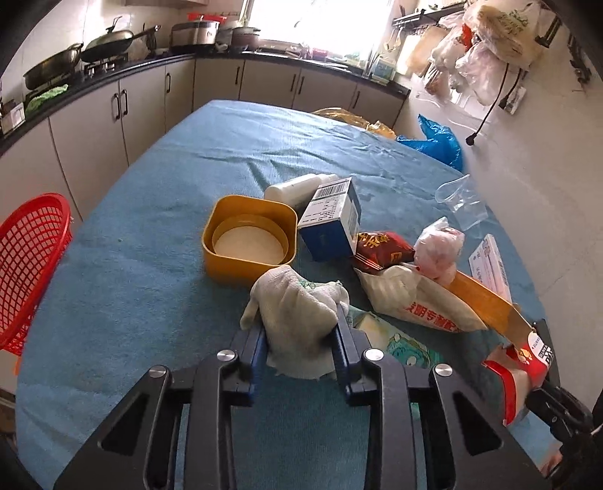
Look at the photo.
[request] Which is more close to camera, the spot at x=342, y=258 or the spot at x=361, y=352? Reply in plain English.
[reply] Looks like the spot at x=361, y=352.
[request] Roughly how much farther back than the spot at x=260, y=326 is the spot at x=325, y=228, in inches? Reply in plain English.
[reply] Just about 2.7 in.
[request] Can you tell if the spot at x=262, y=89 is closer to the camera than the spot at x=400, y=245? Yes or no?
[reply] no
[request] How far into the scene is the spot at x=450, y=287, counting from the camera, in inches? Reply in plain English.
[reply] The depth is 6.4 in.
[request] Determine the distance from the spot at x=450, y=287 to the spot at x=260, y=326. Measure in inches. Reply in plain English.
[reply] It's about 6.2 in.
